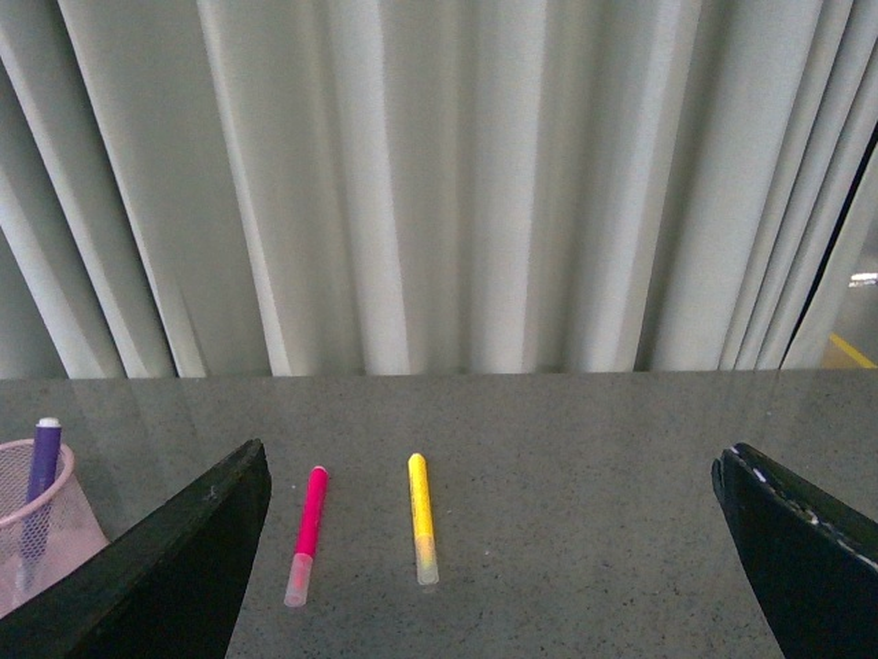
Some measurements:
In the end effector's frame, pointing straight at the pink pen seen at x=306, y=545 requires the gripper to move down.
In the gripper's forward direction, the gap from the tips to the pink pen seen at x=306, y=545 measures 21 cm.
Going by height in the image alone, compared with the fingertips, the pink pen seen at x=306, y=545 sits lower.
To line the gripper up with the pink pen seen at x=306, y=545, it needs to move 11 cm to the left.
